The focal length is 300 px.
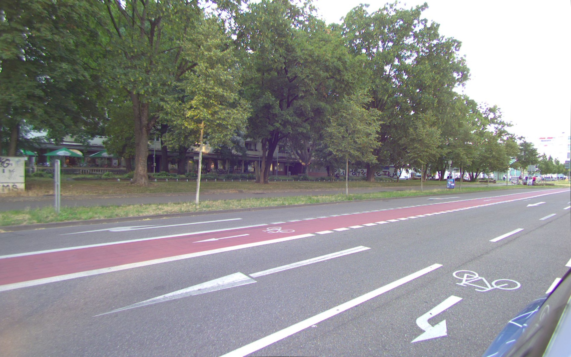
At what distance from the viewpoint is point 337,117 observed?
73.6 feet

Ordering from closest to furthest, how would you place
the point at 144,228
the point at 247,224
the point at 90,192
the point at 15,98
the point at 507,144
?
the point at 144,228 < the point at 247,224 < the point at 15,98 < the point at 90,192 < the point at 507,144

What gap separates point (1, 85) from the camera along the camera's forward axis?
1000 centimetres

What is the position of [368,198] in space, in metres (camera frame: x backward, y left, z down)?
(-17.81, -5.26, 1.38)

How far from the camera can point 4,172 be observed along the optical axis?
12.5 meters

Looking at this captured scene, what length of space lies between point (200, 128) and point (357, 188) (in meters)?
16.9

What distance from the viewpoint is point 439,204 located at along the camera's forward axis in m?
15.5

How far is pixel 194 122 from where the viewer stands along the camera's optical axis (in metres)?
12.2

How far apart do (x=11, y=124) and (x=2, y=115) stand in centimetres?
89

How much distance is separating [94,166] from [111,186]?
34.3 m

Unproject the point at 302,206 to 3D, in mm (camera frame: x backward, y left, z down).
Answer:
(-14247, -1028, 1428)

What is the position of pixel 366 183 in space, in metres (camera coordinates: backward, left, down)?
(-29.14, -8.38, 0.82)

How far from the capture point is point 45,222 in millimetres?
8165

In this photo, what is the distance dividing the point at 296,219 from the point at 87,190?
36.4 ft

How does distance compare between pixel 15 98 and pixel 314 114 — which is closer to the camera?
pixel 15 98

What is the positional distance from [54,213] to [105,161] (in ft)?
113

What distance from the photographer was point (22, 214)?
8.82 m

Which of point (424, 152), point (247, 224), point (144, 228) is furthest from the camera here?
point (424, 152)

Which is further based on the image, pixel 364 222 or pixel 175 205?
pixel 175 205

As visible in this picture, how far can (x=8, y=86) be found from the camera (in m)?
10.2

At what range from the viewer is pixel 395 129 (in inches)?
1074

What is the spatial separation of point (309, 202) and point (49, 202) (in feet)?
36.4
